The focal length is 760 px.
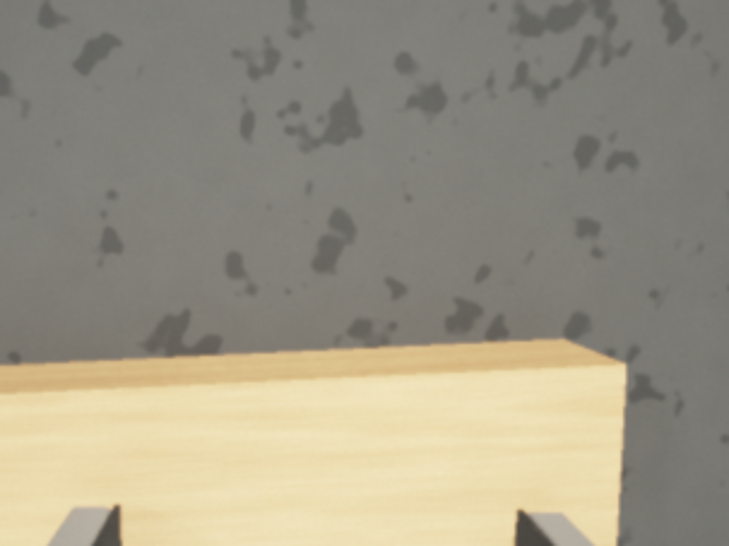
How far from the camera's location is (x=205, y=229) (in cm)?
16.2

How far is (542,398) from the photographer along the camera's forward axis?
14.3 cm

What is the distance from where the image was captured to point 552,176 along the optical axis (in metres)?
0.172

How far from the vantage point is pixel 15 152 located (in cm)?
15.6

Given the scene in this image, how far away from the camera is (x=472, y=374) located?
0.141 m

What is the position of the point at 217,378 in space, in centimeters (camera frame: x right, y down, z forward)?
(-2.8, 2.0, 14.0)

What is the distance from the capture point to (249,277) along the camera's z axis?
0.539 ft

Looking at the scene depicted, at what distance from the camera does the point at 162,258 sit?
16.1 cm

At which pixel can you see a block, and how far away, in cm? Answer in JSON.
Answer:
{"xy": [236, 487], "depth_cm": 13.7}

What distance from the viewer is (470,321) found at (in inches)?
6.75
